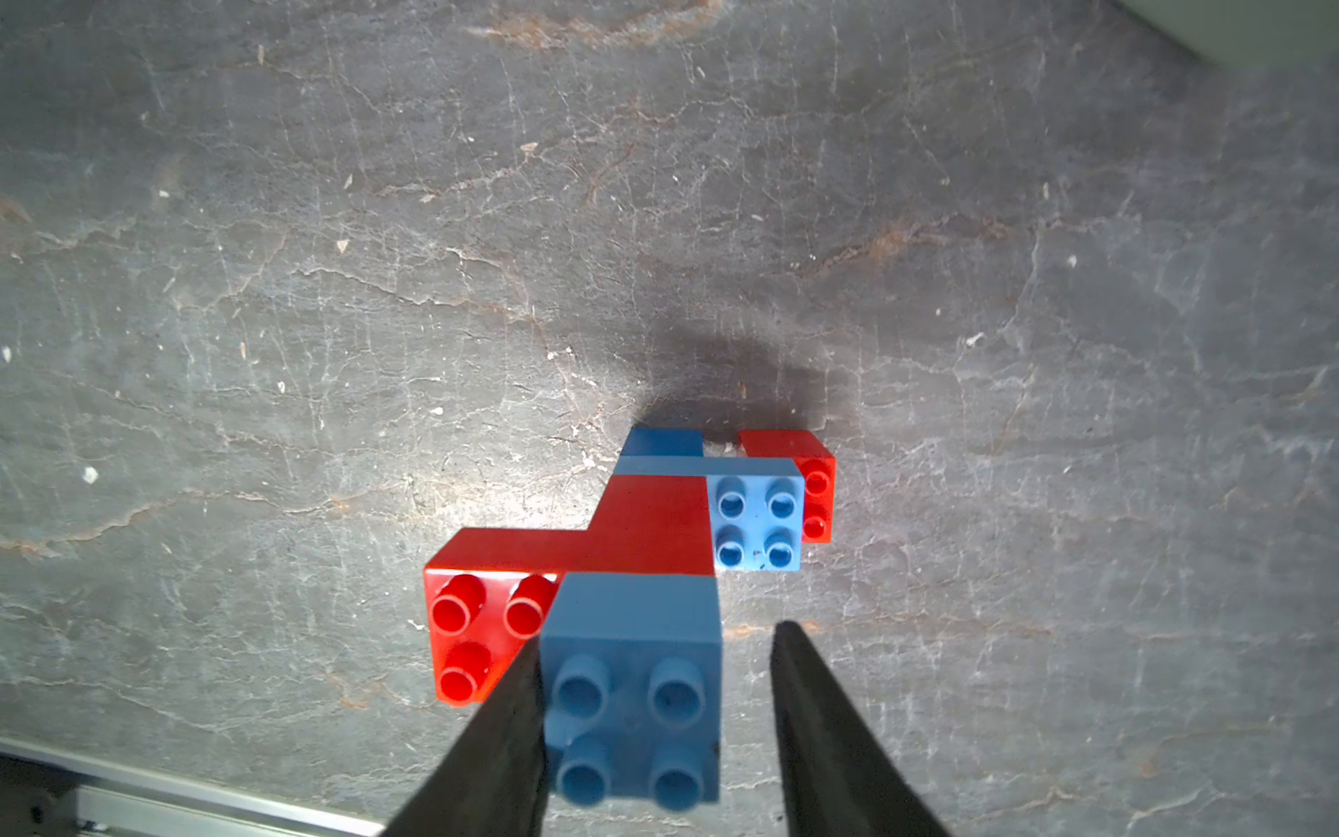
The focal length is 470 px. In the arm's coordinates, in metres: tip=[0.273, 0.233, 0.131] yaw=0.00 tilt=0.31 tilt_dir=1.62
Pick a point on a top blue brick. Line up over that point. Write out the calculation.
Top blue brick: at (630, 616)
Going straight down, the gripper lands at: (662, 673)
Error right in the image ~ -0.006 m
Error up in the image ~ 0.018 m
Image right, in the arm's axes = (cos(yaw), sin(yaw)) = (cos(0.00), sin(0.00)) = (1.000, 0.000)
Image up, in the arm's axes = (-sin(yaw), cos(yaw)) = (0.000, 1.000)
Move = error right * image right + error up * image up = -0.006 * (1.000, 0.000) + 0.018 * (0.000, 1.000) = (-0.006, 0.018) m
Goal = tip + move = (0.273, 0.233) + (-0.006, 0.018) = (0.267, 0.251) m
Length of the move = sqrt((-0.006)**2 + 0.018**2) = 0.019 m
Lined up before the move (within 0.02 m)? 0.019 < 0.02, so yes
